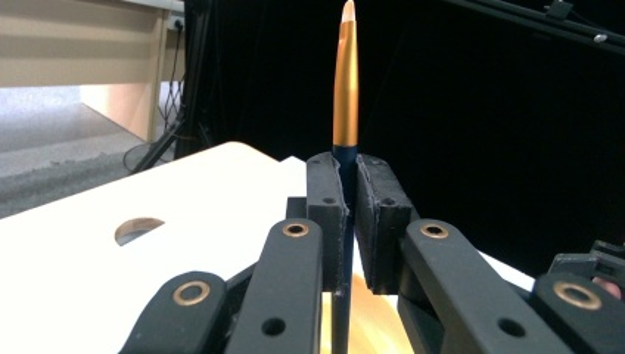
I want to know how far pixel column 229, row 18 is from the camera. Report lengths in cm. Number only.

124.8

Quick one: depth of pixel column 43, row 18, in cm? Number only.

110.8

Let me know the depth of pixel column 142, row 289. Report lengths in cm. Number only.

22.6

Determine whether pixel column 383, row 132 is located at a distance greater than 50 cm from the camera. Yes or no?

yes

the depth at pixel column 264, row 109, in cm? Number only.

132.3

What's the range from the camera to pixel column 158, row 118, in cm? Number only.

173.5

Tell me if pixel column 529, row 43 is beyond 140 cm from the camera. Yes or no?

no

